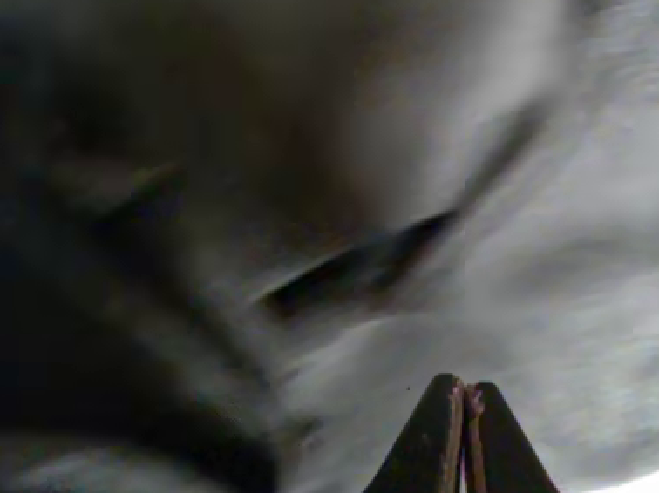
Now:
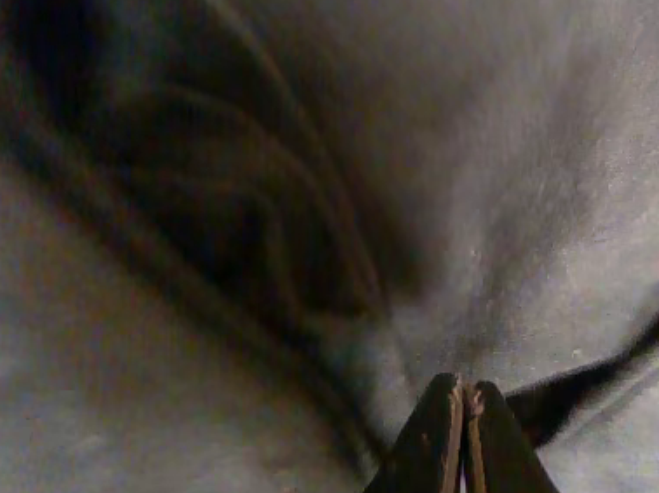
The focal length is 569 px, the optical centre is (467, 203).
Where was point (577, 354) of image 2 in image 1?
[400, 217]
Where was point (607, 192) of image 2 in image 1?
[404, 19]
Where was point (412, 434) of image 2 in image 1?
on the gripper
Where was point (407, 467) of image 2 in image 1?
on the gripper
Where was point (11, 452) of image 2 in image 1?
out of view
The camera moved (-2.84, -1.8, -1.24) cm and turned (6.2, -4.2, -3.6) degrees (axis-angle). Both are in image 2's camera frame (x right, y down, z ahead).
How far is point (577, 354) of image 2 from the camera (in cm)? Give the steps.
Match in image 1: (400, 217)
Lens distortion: small
Without the rotation = (400, 217) rotated by (-6.2, 4.2, 3.6) degrees = (439, 276)
Parallax in x = 439 - 577 = -138 px
Pixels from centre = 439 - 467 = -28 px
Depth = (focal length × move right - pixels from centre × move ahead) / parallax = (569 × (-2.84) - (-28) × (-1.24)) / (-138) = (-1615.96 - 34.72) / (-138) = -1650.68 / (-138) = 12.0 cm
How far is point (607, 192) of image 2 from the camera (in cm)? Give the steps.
Match in image 1: (404, 19)
Lens distortion: small
Without the rotation = (404, 19) rotated by (-6.2, 4.2, 3.6) degrees = (457, 83)
Parallax in x = 457 - 607 = -150 px
Pixels from centre = 457 - 467 = -10 px
Depth = (focal length × move right - pixels from centre × move ahead) / parallax = (569 × (-2.84) - (-10) × (-1.24)) / (-150) = (-1615.96 - 12.4) / (-150) = -1628.36 / (-150) = 10.9 cm
